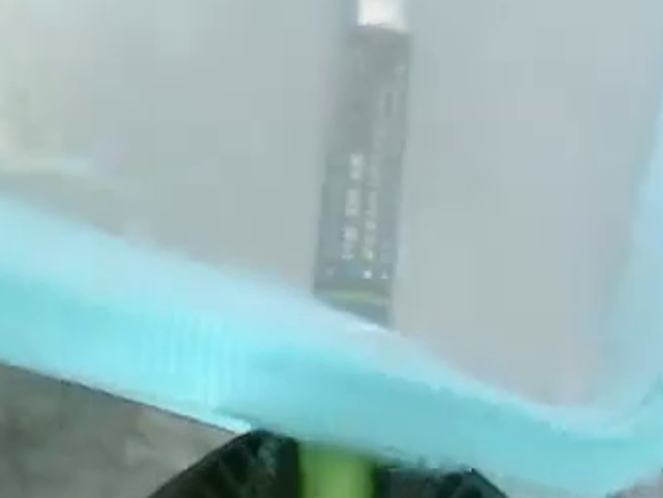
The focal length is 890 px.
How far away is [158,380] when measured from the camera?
12.9cm

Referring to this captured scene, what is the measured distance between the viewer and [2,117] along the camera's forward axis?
186 mm

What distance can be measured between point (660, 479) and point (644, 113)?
0.092m

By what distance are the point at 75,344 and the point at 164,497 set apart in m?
0.029

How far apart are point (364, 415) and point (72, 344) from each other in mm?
43

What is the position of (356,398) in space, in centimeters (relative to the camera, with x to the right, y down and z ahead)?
(0.3, 2.1, 12.2)

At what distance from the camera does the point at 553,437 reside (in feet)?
0.422

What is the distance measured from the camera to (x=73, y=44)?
186 mm

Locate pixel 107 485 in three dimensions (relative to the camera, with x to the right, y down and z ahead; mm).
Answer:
(-56, 59, 224)

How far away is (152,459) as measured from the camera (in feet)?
0.726

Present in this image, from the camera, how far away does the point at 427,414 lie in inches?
4.79

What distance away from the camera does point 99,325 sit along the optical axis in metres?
0.128

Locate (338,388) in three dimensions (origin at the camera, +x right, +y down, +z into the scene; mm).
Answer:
(1, 19, 122)

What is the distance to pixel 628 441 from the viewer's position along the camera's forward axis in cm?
13.3

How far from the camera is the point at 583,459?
0.130 meters

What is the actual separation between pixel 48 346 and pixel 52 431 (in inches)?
4.04
